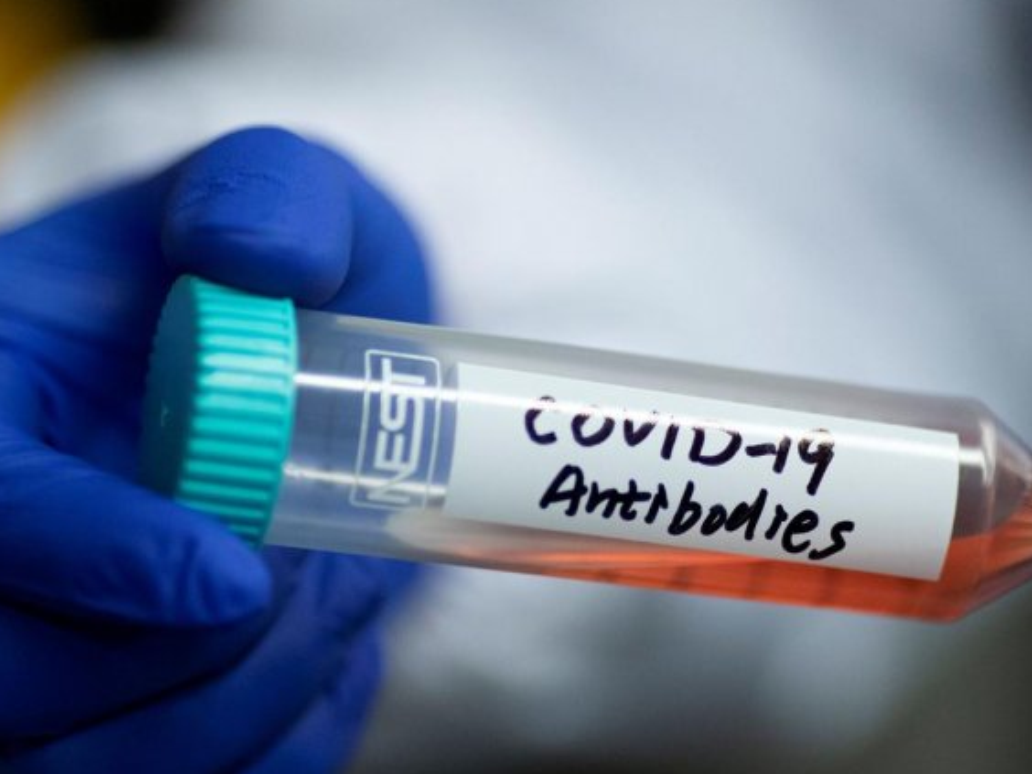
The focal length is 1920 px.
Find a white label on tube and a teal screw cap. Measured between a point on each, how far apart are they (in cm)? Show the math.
White label on tube: at (699, 474), depth ≈ 24.1 cm
Teal screw cap: at (220, 403), depth ≈ 22.6 cm
Difference in the image plane ≈ 5.9 cm
Depth difference = 24.1 - 22.6 = 1.5 cm
Total distance = sqrt(difference in the image plane^2 + depth difference^2) = sqrt(5.9^2 + 1.5^2) = 6.1 cm
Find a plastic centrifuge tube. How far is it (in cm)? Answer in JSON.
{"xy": [590, 462], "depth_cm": 23.8}
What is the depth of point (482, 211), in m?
0.356
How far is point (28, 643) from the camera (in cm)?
25.5
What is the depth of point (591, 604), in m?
0.352
